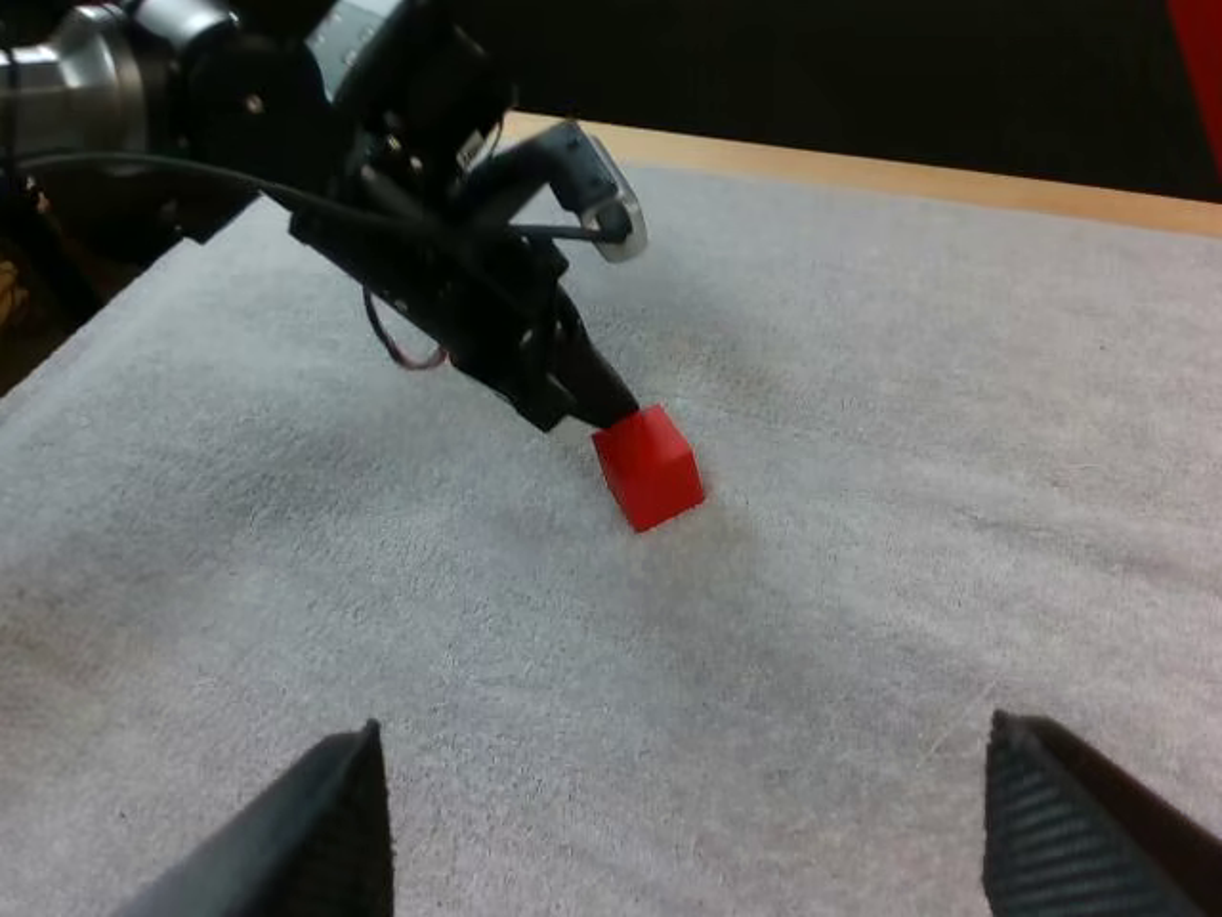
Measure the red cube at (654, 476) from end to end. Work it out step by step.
Real span ≈ 5.3 cm
Endpoints: (626, 419), (674, 515)
Span in pixels = √((674 − 626)² + (515 − 419)²) = 107 px
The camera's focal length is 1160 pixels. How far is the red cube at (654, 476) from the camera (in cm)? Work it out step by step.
Distance from the camera = focal length × real span ÷ span in pixels = 1160 × 5.3 ÷ 107 = 57.5 cm
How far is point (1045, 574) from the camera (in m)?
0.514
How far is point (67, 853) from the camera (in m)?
0.523
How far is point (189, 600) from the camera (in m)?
0.613
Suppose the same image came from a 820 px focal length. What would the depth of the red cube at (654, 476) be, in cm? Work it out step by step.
Distance from the camera = focal length × real span ÷ span in pixels = 820 × 5.3 ÷ 107 = 40.6 cm
